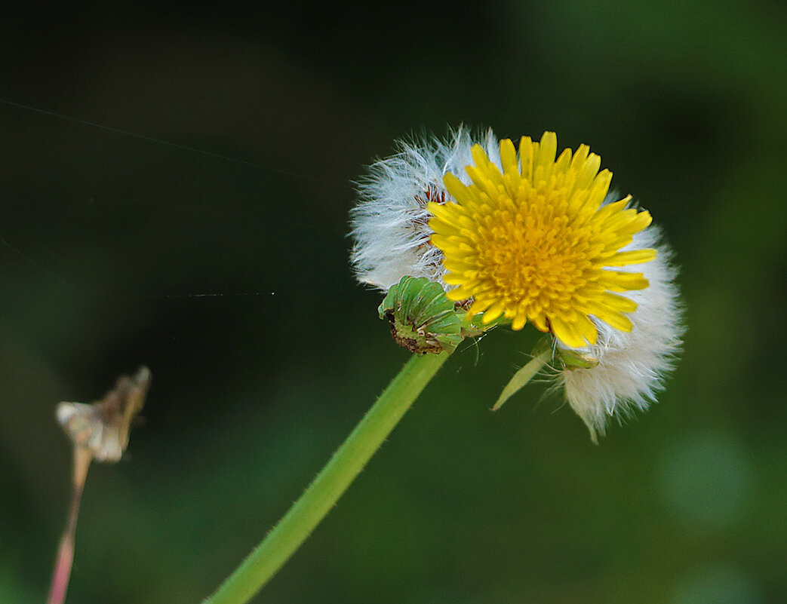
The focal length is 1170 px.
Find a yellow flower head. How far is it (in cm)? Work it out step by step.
Pixel: (540, 240)
Opposite edges: (445, 176), (636, 305)
Apparent size = √((636 - 445)² + (305 - 176)²) = 230 px
Physical size ≈ 2.4 cm
Distance from the camera = focal length × physical size / apparent size = 1170 × 2.4 / 230 = 12.2 cm
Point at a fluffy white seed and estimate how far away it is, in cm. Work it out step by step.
Pixel: (633, 347)
Opposite edges: (591, 437), (671, 252)
Apparent size = √((671 - 591)² + (437 - 252)²) = 202 px
Physical size ≈ 2.5 cm
Distance from the camera = focal length × physical size / apparent size = 1170 × 2.5 / 202 = 14.5 cm
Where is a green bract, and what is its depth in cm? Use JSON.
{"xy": [424, 317], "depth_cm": 11.9}
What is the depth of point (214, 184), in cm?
18.9
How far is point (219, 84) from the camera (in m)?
0.191
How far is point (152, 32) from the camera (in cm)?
18.3
